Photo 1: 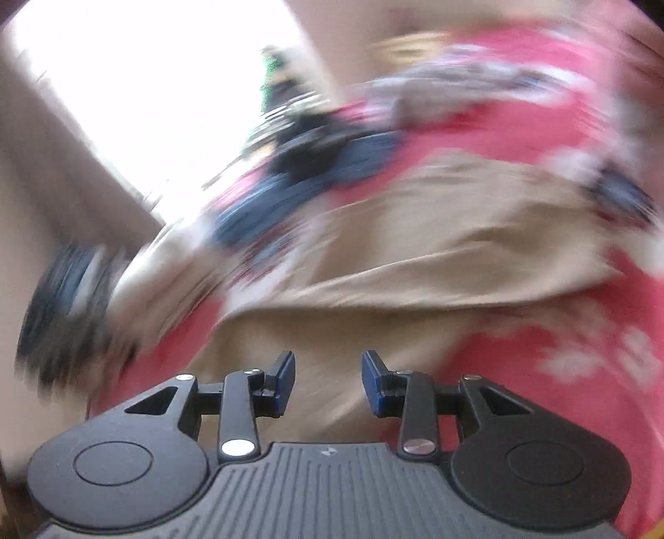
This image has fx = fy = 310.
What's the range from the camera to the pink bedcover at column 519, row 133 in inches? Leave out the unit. 12.5
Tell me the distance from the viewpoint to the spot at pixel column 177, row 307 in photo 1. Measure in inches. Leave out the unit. 17.9
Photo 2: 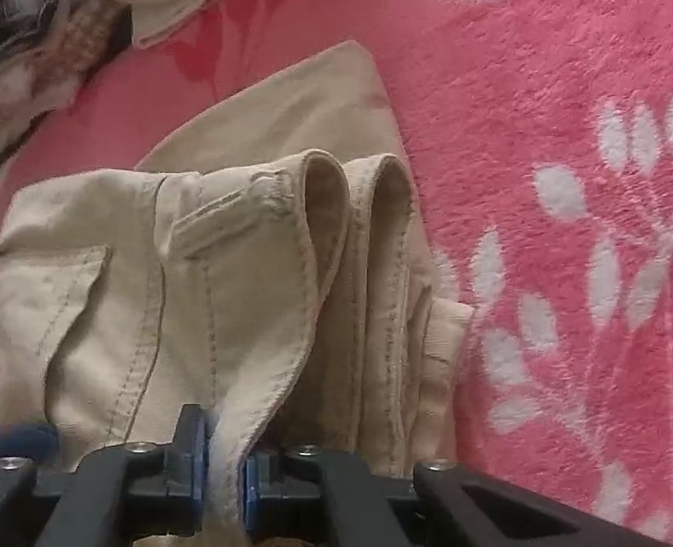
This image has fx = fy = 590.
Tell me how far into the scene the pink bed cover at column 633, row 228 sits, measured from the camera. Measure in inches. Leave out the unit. 5.8
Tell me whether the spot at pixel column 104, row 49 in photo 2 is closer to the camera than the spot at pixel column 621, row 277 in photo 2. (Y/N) N
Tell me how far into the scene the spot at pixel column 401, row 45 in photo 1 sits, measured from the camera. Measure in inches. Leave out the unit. 44.3
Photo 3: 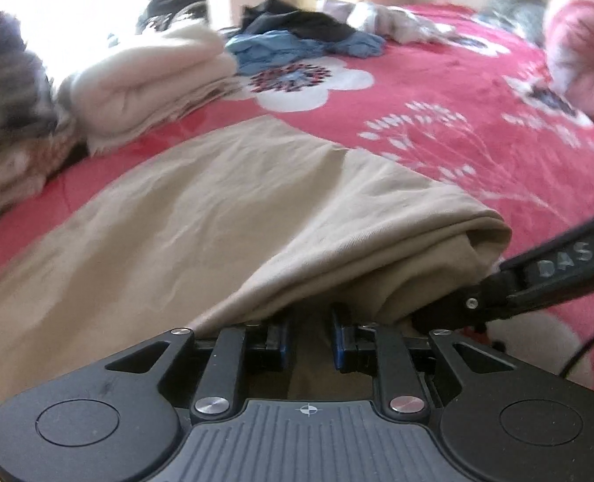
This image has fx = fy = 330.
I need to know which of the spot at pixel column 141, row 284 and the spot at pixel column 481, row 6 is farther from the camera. spot at pixel column 481, row 6
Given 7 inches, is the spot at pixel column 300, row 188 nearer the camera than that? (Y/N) N
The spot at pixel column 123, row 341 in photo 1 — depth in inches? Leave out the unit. 18.5
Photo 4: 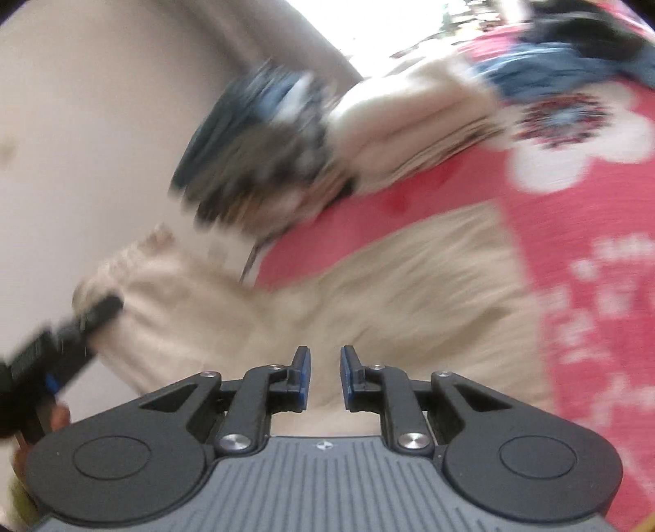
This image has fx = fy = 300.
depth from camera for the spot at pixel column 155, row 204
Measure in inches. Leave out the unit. 42.5
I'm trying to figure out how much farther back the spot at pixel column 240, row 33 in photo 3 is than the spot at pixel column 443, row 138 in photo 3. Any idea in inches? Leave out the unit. 12.2
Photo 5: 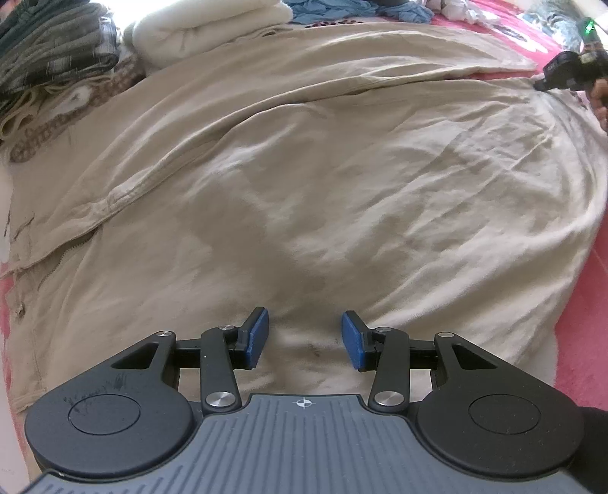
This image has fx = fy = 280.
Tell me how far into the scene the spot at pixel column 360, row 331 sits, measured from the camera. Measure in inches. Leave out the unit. 4.2
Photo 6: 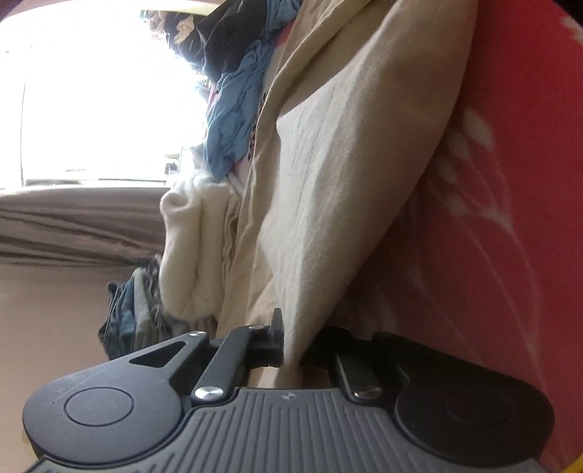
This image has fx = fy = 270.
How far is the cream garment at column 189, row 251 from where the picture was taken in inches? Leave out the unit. 12.8
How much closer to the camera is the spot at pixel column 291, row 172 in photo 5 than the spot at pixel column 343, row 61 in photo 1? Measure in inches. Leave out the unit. 46.4
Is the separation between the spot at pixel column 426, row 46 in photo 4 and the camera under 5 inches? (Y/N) N
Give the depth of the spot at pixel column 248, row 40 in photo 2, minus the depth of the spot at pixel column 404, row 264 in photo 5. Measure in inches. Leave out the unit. 5.5
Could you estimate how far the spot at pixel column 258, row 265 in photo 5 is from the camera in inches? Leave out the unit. 6.3
